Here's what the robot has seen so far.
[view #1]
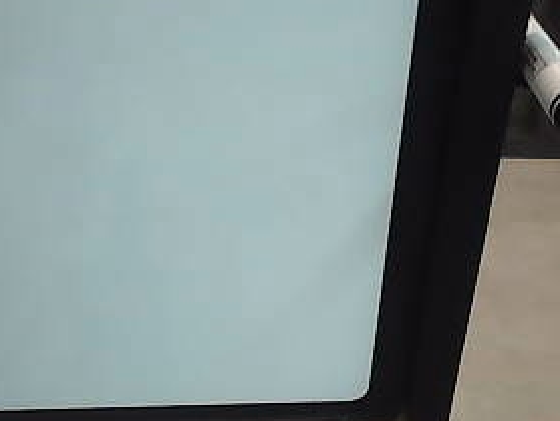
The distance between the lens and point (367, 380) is forty-one centimetres.
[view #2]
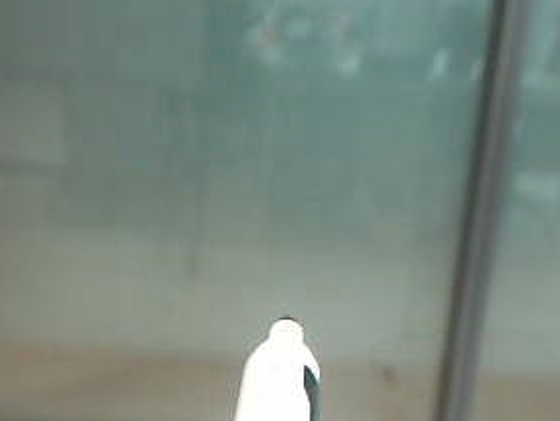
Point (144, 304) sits one hundred eighty-four centimetres from the camera.
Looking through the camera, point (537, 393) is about one hundred ninety-seven centimetres away.
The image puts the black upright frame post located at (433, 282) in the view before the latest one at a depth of thirty-seven centimetres.
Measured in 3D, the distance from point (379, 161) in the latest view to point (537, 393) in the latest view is sixty-five centimetres.
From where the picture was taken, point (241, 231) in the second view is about one hundred eighty-two centimetres away.
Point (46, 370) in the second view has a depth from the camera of one hundred eighty-six centimetres.
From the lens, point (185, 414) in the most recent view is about one hundred ninety-one centimetres away.
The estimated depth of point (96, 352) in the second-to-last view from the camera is forty centimetres.
